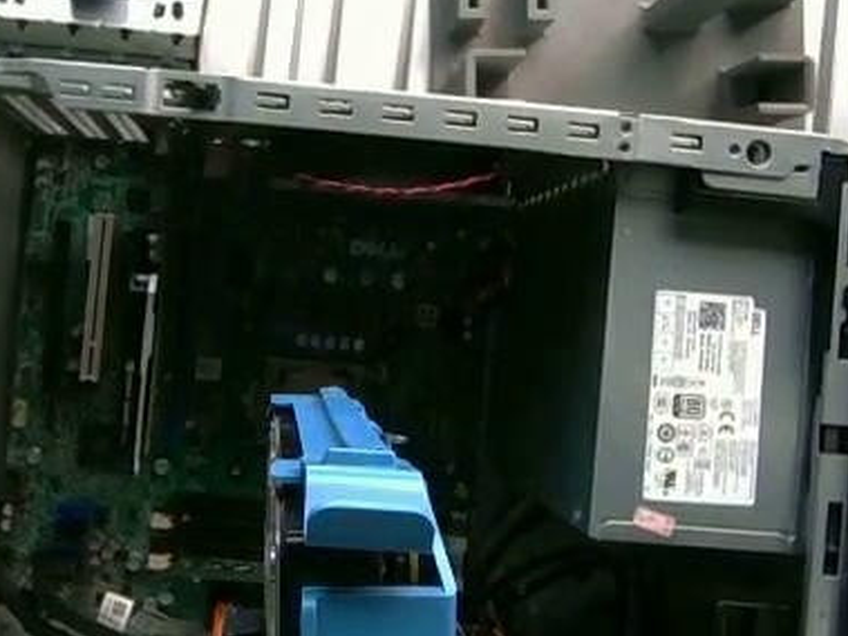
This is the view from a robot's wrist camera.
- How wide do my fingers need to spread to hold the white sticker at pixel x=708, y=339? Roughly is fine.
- roughly 4 cm
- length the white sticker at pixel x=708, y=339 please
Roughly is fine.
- Looks like 8 cm.
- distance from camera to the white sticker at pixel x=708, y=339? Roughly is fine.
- The white sticker at pixel x=708, y=339 sits about 33 cm away.
